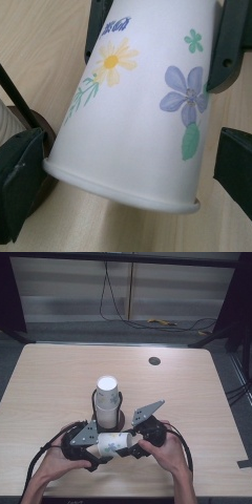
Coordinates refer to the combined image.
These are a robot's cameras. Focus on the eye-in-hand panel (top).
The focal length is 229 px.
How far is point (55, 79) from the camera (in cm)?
23.3
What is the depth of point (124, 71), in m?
0.079
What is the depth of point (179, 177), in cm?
7.5
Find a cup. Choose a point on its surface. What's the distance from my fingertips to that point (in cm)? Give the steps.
Where the fingertips would meet: pixel (126, 141), depth: about 11.4 cm
Cup: pixel (136, 115), depth: about 7.4 cm
Ahead = object depth - fingertip depth = 7.4 - 11.4 = -4.0 cm
Right of the fingertips: about 0.0 cm
Down from the fingertips: about -1.1 cm
Distance = sqrt(ahead^2 + right^2 + down^2) = sqrt((-4.0)^2 + 0.0^2 + (-1.1)^2) = 4.1 cm
